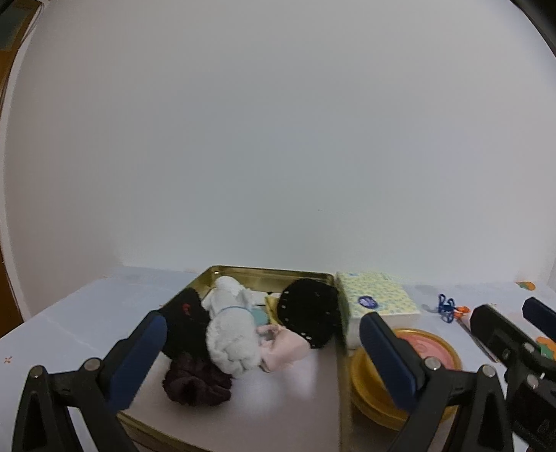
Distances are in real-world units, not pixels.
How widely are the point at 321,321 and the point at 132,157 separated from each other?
463mm

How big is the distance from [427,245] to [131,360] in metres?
0.465

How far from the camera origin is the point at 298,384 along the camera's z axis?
17.6cm

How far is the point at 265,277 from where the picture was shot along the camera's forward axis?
351 millimetres

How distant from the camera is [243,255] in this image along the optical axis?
1.396 feet

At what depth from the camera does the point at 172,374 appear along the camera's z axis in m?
0.148

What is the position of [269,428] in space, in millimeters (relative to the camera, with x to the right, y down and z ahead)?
(-4, 151, 127)

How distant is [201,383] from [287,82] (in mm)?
427

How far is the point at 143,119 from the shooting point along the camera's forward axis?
0.385m

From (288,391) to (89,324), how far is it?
284 millimetres

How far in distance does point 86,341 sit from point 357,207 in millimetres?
457

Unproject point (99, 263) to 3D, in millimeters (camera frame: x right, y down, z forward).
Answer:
(-468, 88, 477)

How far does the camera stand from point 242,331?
0.187m

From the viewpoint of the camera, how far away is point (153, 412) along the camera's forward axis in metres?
0.122

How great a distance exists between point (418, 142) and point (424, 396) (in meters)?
0.413

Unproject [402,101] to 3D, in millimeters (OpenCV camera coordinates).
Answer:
(222, -225, 329)

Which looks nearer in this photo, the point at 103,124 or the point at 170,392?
the point at 170,392

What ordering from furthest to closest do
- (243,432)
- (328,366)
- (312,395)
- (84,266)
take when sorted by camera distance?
(84,266)
(328,366)
(312,395)
(243,432)

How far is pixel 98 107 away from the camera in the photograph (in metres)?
0.382

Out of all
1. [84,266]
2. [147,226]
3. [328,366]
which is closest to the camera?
[328,366]

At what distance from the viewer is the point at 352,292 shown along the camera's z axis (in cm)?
26.9

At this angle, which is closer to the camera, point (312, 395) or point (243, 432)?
point (243, 432)

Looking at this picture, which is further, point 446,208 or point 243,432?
point 446,208
